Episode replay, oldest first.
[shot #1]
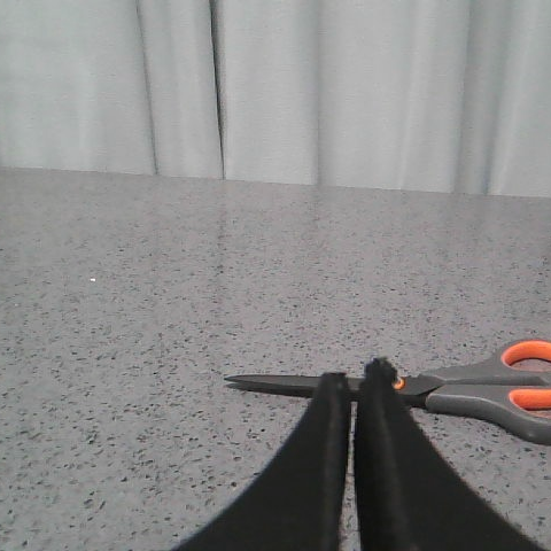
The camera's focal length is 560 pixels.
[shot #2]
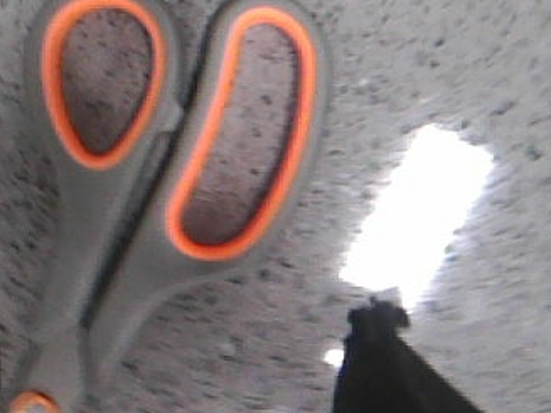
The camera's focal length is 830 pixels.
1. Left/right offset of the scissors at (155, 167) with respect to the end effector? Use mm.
left: 2 mm
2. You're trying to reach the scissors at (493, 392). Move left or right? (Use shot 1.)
right
